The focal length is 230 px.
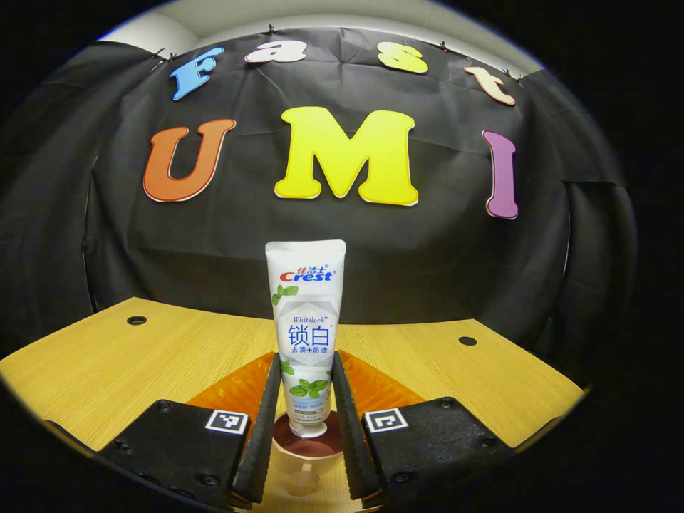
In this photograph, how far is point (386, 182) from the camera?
1.780 ft

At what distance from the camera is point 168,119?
17.13 inches

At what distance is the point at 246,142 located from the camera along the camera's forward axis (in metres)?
0.489

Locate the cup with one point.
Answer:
[308,456]

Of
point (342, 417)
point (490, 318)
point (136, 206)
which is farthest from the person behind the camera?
point (490, 318)

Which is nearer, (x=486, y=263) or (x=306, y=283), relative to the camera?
(x=306, y=283)

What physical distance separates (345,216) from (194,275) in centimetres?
42.6

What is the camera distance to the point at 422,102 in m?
0.524

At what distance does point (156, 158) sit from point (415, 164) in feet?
2.441

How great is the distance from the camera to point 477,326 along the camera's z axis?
60.1cm

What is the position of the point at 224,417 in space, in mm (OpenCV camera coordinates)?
(-39, 66, 53)

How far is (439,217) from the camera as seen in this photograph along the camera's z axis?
56.5cm

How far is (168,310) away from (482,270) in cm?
90.6

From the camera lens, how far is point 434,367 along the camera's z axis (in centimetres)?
39.0

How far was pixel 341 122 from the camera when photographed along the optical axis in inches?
19.85

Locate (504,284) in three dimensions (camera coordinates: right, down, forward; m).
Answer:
(0.545, 0.099, 0.612)

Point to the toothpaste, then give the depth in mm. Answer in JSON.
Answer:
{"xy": [306, 335], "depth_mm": 112}

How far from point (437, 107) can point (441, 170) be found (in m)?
0.274

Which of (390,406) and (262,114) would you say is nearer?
(390,406)
